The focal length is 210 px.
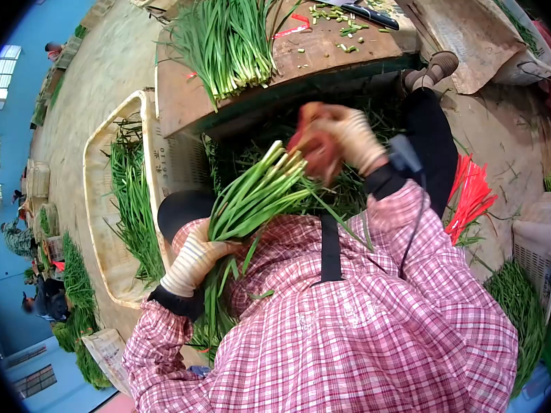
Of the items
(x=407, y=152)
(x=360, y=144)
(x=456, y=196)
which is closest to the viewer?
(x=407, y=152)

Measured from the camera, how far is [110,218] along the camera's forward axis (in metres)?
0.703

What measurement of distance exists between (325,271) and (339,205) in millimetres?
310

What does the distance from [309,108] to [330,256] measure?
26.1cm

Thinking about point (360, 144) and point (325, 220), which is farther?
point (325, 220)

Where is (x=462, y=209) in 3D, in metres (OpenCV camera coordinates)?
(0.691, 0.006, 0.553)

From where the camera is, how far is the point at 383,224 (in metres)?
0.306

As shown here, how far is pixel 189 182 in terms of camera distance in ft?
2.137

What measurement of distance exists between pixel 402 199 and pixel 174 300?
1.230 ft

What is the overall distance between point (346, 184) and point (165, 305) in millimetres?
496

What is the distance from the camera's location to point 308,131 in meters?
0.355

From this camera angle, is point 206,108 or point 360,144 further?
point 206,108

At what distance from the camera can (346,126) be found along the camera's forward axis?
31.3 centimetres

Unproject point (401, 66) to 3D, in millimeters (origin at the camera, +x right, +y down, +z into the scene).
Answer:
(327, -375, 391)

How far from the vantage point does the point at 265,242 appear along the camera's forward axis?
0.431 meters

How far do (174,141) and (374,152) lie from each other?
594 millimetres

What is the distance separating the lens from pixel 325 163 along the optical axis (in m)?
0.358

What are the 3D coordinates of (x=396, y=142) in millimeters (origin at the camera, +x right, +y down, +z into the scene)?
(188, -102, 281)

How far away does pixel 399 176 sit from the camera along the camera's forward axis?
0.933ft

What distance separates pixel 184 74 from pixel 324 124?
0.338 m

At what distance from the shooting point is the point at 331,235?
1.238 ft

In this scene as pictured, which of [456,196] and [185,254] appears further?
[456,196]

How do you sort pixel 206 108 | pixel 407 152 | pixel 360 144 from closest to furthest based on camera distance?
pixel 407 152 < pixel 360 144 < pixel 206 108
